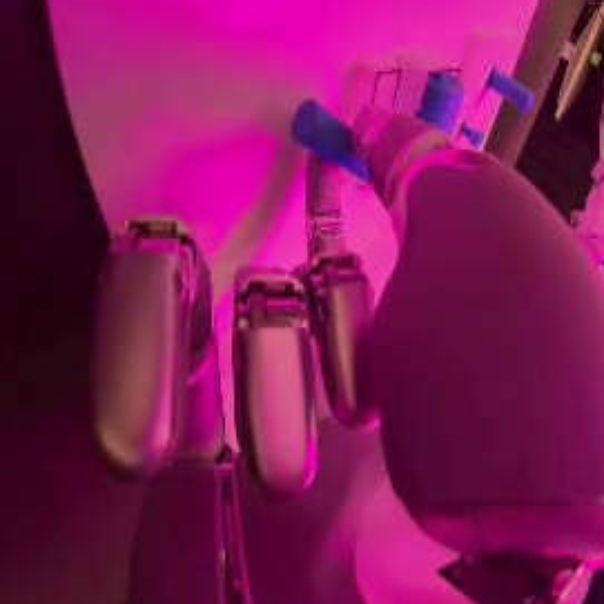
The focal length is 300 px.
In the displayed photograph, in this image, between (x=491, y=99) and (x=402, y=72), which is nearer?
(x=402, y=72)

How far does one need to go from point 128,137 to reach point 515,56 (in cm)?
36.1

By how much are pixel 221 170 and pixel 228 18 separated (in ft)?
0.149

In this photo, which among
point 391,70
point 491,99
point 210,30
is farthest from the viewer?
point 491,99

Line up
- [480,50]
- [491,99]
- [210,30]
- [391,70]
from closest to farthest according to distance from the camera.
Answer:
[210,30]
[391,70]
[480,50]
[491,99]

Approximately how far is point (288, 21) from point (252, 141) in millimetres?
39

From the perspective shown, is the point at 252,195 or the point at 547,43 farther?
the point at 547,43

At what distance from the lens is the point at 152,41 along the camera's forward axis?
0.069 m

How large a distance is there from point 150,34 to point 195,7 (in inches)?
0.57

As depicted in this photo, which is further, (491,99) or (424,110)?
(491,99)

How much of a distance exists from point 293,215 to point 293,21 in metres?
0.077

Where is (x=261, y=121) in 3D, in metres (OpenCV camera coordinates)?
(-0.018, -0.055, 0.109)

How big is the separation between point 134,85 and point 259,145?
0.053m

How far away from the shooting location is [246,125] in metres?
0.106

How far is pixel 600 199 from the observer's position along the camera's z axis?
23.5 cm

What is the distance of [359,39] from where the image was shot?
10.9 cm

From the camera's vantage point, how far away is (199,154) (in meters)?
0.101

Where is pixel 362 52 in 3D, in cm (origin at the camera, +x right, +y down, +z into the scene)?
(2.3, -9.1, 11.5)

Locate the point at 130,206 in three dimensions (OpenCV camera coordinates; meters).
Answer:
(-0.060, -0.023, 0.095)

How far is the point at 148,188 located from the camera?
0.096 metres

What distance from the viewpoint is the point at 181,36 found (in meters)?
0.073

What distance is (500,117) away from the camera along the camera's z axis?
300 mm

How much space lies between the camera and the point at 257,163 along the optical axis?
0.120 m
